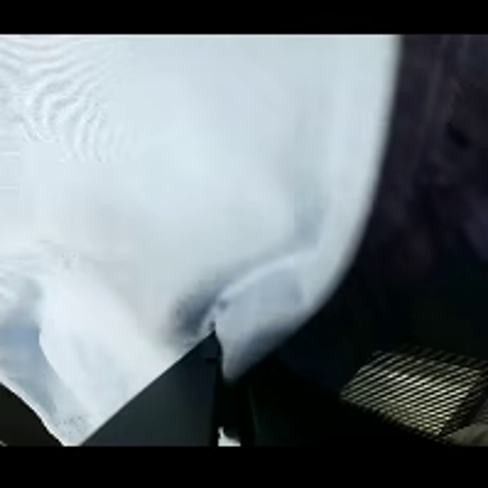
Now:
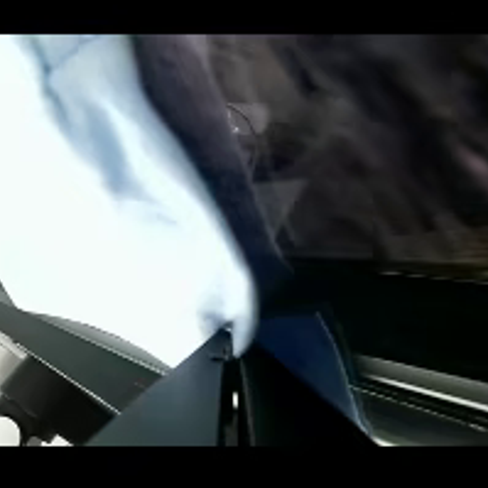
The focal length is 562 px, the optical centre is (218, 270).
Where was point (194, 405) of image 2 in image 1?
on the gripper
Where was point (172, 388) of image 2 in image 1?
on the gripper
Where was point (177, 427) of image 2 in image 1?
on the gripper
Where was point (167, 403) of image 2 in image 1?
on the gripper
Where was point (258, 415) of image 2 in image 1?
on the gripper
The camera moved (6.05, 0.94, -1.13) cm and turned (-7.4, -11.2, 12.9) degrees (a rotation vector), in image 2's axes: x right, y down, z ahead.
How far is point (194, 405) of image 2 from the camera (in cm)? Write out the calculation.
Match in image 1: it moves with the camera, so can't triangulate
Depth by eye ≈ 11.4 cm
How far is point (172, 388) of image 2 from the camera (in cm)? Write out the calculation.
Match in image 1: it moves with the camera, so can't triangulate
Depth by eye ≈ 12.2 cm
